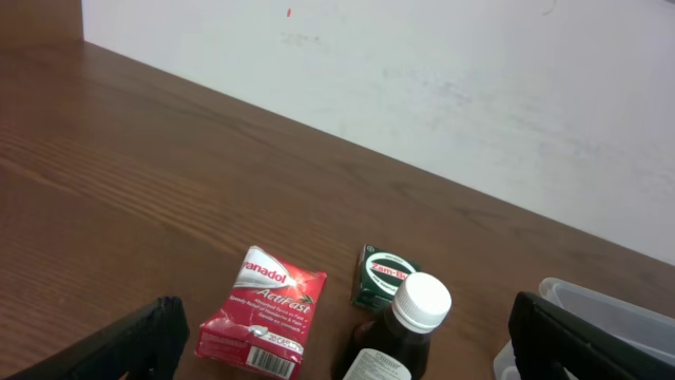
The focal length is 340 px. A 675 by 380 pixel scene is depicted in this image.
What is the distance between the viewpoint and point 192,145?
17.92 inches

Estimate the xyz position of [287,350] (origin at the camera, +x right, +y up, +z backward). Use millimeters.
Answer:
(-35, -106, -225)

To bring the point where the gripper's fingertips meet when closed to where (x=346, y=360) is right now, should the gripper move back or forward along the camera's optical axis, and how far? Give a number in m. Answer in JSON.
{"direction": "forward", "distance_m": 0.146}

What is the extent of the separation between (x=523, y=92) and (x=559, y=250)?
0.260m

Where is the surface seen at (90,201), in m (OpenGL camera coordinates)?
(-0.235, -0.010, -0.320)

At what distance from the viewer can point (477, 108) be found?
0.568m

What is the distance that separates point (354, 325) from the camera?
300 mm

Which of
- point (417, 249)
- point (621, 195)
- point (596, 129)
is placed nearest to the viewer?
point (417, 249)

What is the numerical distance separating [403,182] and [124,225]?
398 millimetres

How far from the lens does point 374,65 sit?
565 millimetres

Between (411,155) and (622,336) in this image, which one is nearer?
(622,336)

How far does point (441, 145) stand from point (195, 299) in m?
0.477

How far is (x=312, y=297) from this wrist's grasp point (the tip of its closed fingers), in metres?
0.178

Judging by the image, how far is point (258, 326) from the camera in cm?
23.0

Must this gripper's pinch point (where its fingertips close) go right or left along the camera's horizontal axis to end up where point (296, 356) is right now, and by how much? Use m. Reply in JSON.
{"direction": "left", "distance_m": 0.028}

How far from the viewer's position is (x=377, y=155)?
0.619m

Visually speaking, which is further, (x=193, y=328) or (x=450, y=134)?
(x=450, y=134)

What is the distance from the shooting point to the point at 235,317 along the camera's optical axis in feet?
0.753

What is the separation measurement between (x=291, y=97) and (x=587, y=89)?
1.577 feet

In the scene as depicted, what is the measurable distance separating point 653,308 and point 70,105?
2.795 feet

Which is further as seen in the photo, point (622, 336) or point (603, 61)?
point (603, 61)

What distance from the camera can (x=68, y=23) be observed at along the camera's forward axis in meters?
0.604

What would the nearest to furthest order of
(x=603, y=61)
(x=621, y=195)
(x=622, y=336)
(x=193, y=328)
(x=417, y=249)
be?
(x=193, y=328)
(x=622, y=336)
(x=417, y=249)
(x=603, y=61)
(x=621, y=195)

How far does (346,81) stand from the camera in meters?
0.584

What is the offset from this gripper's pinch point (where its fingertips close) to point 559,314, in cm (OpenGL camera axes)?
(5.1, 0.6, 1.8)

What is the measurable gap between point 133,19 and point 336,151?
1.413 ft

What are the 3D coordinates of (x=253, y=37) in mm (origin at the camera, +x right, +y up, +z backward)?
(-147, 260, -579)
